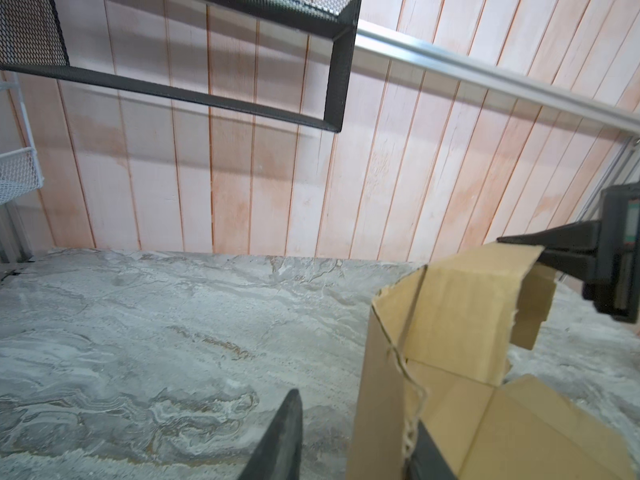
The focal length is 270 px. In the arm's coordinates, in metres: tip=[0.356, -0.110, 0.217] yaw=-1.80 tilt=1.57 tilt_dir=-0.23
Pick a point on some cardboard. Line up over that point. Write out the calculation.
Cardboard: pixel (473, 302)
Where the gripper would land: below the image
Gap right in the image ≈ 0.061 m
Gap up in the image ≈ 0.042 m
Image right, in the arm's axes = (cos(yaw), sin(yaw)) = (cos(-1.80), sin(-1.80)) = (-0.227, -0.974)
Image up, in the arm's axes = (-sin(yaw), cos(yaw)) = (0.974, -0.227)
Move = gap right * image right + gap up * image up = 0.061 * (-0.227, -0.974) + 0.042 * (0.974, -0.227) = (0.027, -0.069) m
Target = tip + move = (0.356, -0.110) + (0.027, -0.069) = (0.383, -0.179) m
Length of the move = sqrt(0.027^2 + (-0.069)^2) = 0.074 m
Lined up to begin with (within 0.02 m)? 0.074 >= 0.02, so no
